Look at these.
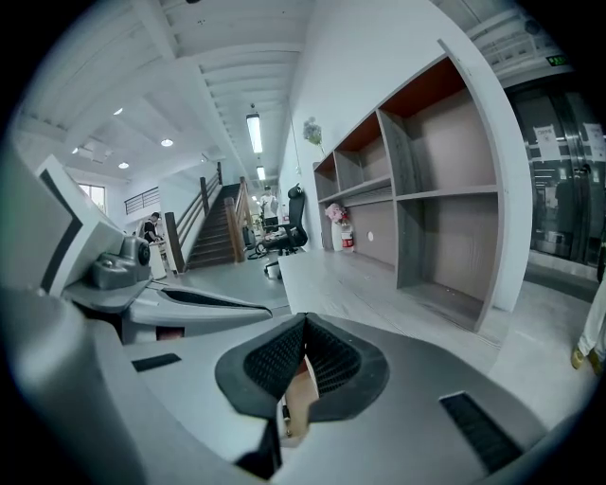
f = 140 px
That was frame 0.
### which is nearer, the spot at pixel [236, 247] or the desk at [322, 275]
The desk at [322, 275].

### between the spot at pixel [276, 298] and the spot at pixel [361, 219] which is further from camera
The spot at pixel [276, 298].

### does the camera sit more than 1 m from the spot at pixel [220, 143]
Yes.

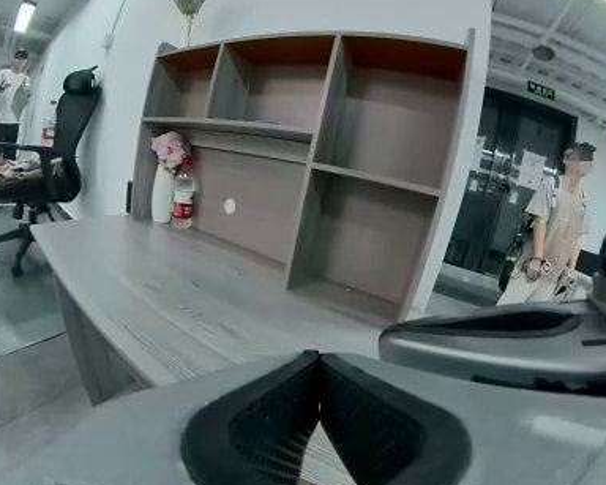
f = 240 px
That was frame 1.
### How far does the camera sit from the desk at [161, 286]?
About 0.42 m.

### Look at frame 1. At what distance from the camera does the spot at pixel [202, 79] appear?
About 0.67 m.

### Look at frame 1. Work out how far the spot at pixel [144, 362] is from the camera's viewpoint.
About 0.25 m.

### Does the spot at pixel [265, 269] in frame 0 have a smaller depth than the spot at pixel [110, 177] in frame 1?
No.

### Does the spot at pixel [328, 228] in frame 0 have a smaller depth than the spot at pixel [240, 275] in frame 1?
No.

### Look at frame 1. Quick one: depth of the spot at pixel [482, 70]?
About 0.38 m.

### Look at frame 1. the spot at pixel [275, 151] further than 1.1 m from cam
No.

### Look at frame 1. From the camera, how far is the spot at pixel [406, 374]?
About 0.08 m.

